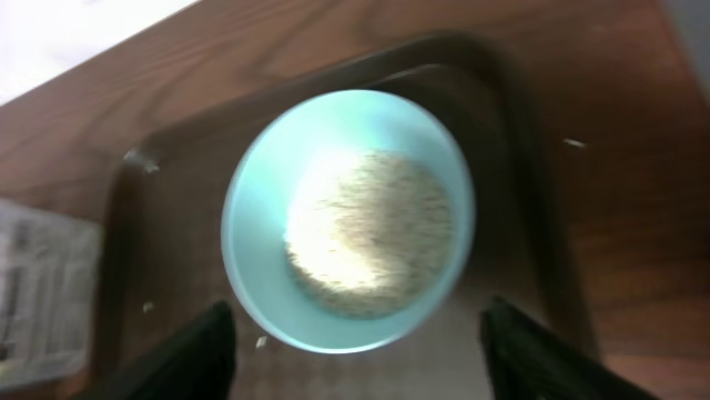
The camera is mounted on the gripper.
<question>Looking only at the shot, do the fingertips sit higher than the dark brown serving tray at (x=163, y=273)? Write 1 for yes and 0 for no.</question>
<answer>0.</answer>
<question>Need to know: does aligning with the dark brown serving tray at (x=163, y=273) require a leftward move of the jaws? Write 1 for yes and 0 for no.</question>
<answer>1</answer>
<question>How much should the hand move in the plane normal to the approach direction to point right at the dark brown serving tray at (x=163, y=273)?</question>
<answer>Move 0.136m to the left and 0.085m down.</answer>
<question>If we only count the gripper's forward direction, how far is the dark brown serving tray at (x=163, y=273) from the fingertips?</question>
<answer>Roughly 0.139m ahead of the tips.</answer>
